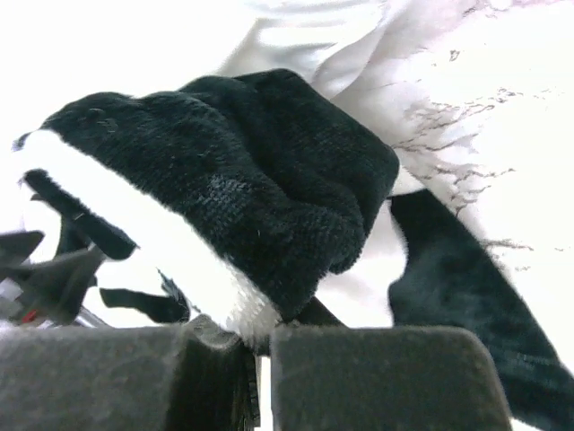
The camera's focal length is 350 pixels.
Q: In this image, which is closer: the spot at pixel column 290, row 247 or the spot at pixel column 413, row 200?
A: The spot at pixel column 290, row 247 is closer to the camera.
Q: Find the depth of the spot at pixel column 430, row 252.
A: It's about 10 in away.
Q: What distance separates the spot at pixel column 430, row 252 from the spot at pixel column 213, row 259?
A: They're about 8 in apart.
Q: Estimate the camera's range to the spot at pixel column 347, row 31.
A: Maybe 9 in.
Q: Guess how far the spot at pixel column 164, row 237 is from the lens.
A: 4 in, roughly.
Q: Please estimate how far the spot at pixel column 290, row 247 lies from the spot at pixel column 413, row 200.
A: Roughly 7 in.
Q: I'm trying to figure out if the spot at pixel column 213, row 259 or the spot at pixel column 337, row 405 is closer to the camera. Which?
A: The spot at pixel column 337, row 405.
